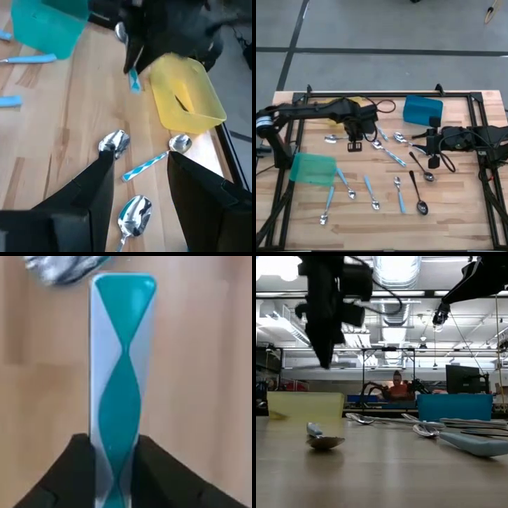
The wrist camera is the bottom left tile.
| farther of pixel (84,312) and the striped spoon seen at (118,368) | Pixel (84,312). |
| z offset pixel (175,444) from pixel (178,494) | 151 mm. |
| the striped spoon seen at (118,368) ↔ pixel (175,444) distance | 142 mm. |
